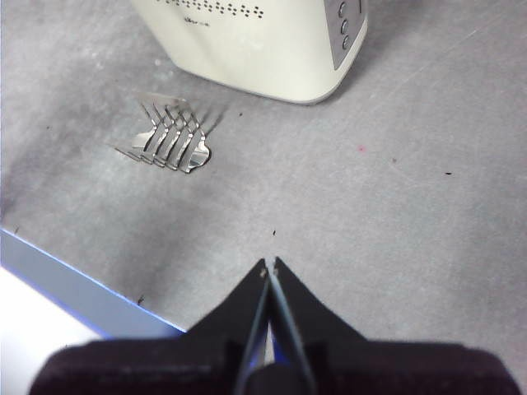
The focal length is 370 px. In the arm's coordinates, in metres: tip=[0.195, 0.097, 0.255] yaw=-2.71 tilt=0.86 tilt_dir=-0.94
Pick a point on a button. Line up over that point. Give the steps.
Button: at (344, 26)
Going straight down, the gripper lands at: (327, 347)
Gap right in the picture ~ 0.040 m
Gap up in the picture ~ 0.290 m
Picture right, in the arm's axes = (cos(yaw), sin(yaw)) = (cos(-2.71), sin(-2.71)) = (-0.908, -0.418)
Picture up, in the arm's axes = (-sin(yaw), cos(yaw)) = (0.418, -0.908)
Move = gap right * picture right + gap up * picture up = 0.040 * (-0.908, -0.418) + 0.290 * (0.418, -0.908) = (0.085, -0.280) m
New position = tip + move = (0.195, 0.097) + (0.085, -0.280) = (0.280, -0.183) m
Distance to move = sqrt(0.085**2 + (-0.280)**2) = 0.293 m
Lined up to begin with (within 0.02 m)? 0.293 >= 0.02, so no
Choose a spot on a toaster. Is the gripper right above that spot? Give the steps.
Toaster: at (284, 49)
Going straight down, the gripper lands at: (327, 347)
Gap right in the picture ~ -0.018 m
Gap up in the picture ~ 0.257 m
Picture right, in the arm's axes = (cos(yaw), sin(yaw)) = (cos(-2.71), sin(-2.71)) = (-0.908, -0.418)
Picture up, in the arm's axes = (-sin(yaw), cos(yaw)) = (0.418, -0.908)
Move = gap right * picture right + gap up * picture up = -0.018 * (-0.908, -0.418) + 0.257 * (0.418, -0.908) = (0.124, -0.226) m
New position = tip + move = (0.195, 0.097) + (0.124, -0.226) = (0.319, -0.129) m
Distance to move = sqrt(0.124**2 + (-0.226)**2) = 0.258 m
Lined up (within 0.02 m)? 0.258 >= 0.02, so no
